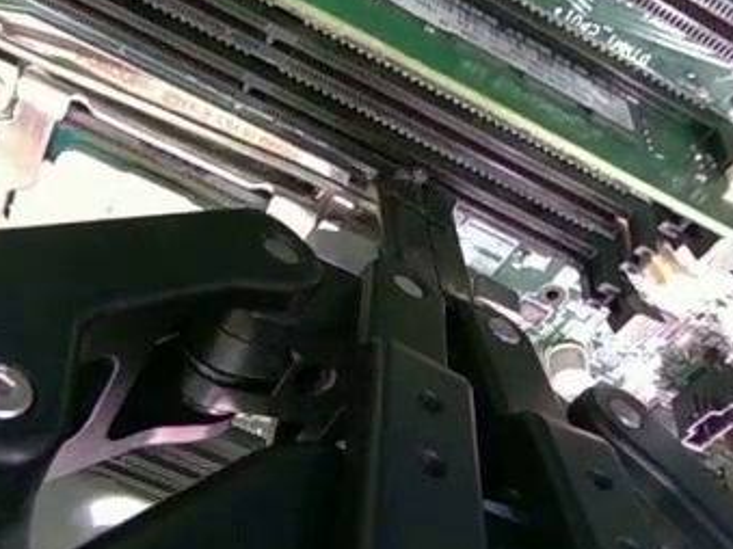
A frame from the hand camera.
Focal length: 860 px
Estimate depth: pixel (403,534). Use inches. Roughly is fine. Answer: Approx. 3 in
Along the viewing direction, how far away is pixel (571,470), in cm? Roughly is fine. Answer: Approx. 9 cm
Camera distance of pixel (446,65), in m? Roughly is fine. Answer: Approx. 0.11 m
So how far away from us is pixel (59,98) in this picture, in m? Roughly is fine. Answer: Approx. 0.15 m
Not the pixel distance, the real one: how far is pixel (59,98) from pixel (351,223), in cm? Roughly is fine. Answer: Approx. 6 cm
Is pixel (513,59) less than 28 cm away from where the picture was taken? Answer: Yes
